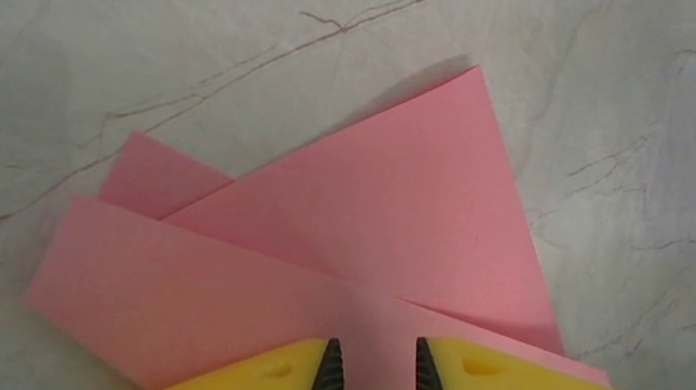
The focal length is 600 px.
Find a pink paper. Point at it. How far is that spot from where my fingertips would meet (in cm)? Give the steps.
Where the fingertips would meet: pixel (376, 367), depth ~ 9.3 cm
Pink paper: pixel (401, 204), depth ~ 10.2 cm
Ahead = object depth - fingertip depth = 10.2 - 9.3 = 0.9 cm
Right of the fingertips ~ 0.4 cm
Down from the fingertips ~ -2.5 cm
Total distance = sqrt(ahead**2 + right**2 + down**2) = sqrt(0.9**2 + 0.4**2 + (-2.5)**2) = 2.7 cm
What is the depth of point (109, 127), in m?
0.075
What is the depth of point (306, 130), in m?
0.092
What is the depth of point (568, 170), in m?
0.129
